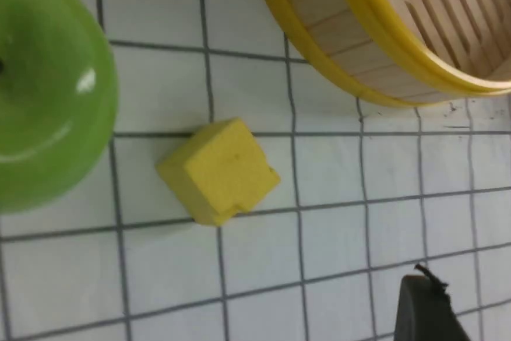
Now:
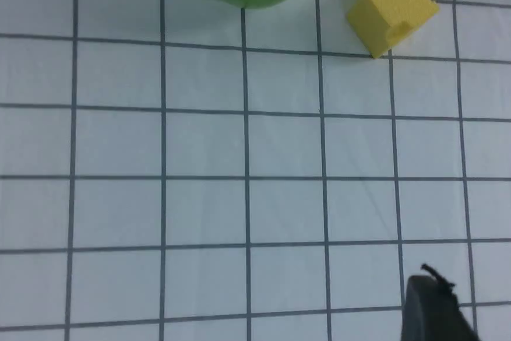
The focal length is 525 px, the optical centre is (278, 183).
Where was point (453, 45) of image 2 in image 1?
[292, 190]
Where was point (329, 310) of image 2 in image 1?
out of view
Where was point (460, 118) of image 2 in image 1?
[301, 282]
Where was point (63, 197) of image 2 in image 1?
out of view
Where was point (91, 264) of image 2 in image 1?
out of view
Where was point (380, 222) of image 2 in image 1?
out of view
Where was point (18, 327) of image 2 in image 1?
out of view
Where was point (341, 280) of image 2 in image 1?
out of view
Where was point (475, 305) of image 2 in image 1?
out of view
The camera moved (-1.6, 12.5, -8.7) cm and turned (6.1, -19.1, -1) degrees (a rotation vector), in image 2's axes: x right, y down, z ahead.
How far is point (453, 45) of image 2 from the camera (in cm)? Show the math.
In image 1: (292, 190)
Lens distortion: small
Corrected for the turn = (292, 190) rotated by (-6.1, 19.1, 1) degrees = (476, 251)
Parallax in y = 251 - 45 = 206 px
Pixels from centre = 251 - 183 = 68 px
Depth = (focal length * move down - pixels from centre * move ahead) / parallax = (525 * 12.5 - 68 * (-8.7)) / 206 = (6562.5 - (-591.6)) / 206 = 7154.1 / 206 = 34.7 cm
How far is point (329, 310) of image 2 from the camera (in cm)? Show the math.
In image 1: out of view, so can't triangulate
Depth ≈ 30.7 cm
